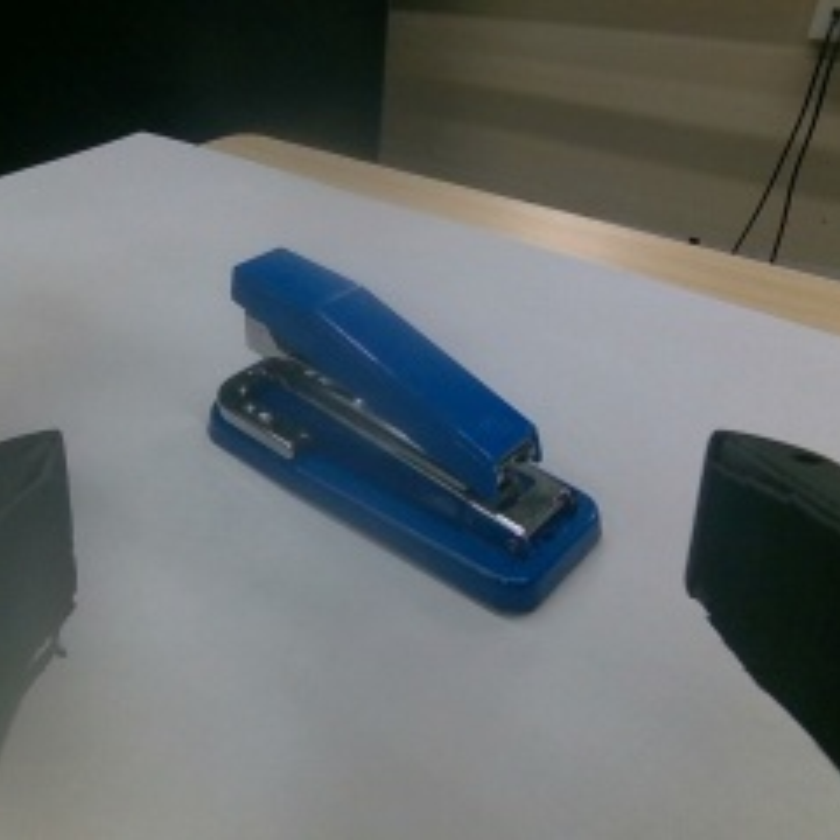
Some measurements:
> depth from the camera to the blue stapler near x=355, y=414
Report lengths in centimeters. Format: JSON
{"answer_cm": 24.1}
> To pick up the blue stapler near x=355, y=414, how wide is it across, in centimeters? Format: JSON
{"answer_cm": 5.8}
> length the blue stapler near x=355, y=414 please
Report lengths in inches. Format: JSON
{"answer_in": 5.1}
